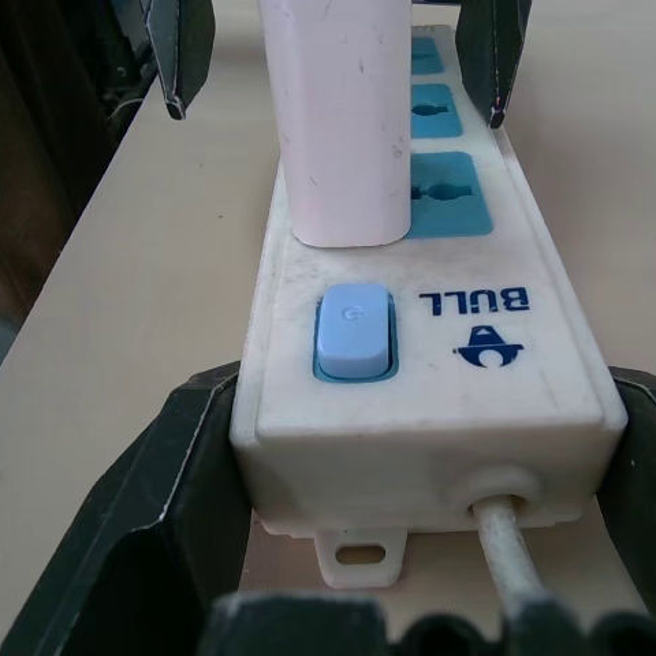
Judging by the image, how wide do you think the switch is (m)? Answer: About 0.011 meters
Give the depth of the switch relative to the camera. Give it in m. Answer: About 0.084 meters
